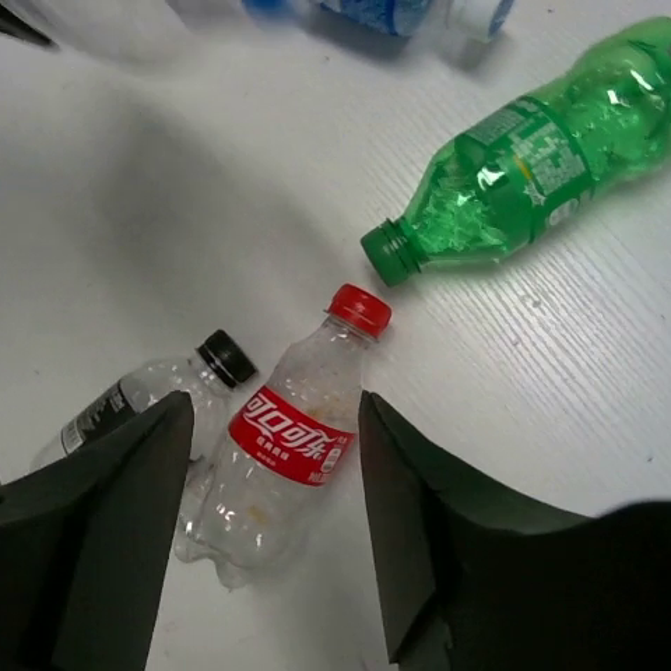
Horizontal alignment with the green bottle seen at (603, 125) requires moving which way, left or right? Tell me briefly. -> The green bottle seen at (603, 125)? right.
How far is it from the fingertips to the white cap seen at (480, 20)? Tell me briefly. -> Looks like 0.225 metres.
By how much should the gripper move forward to bring its tips level with the green bottle seen at (603, 125)? Tell me briefly. -> About 0.137 metres, forward only.
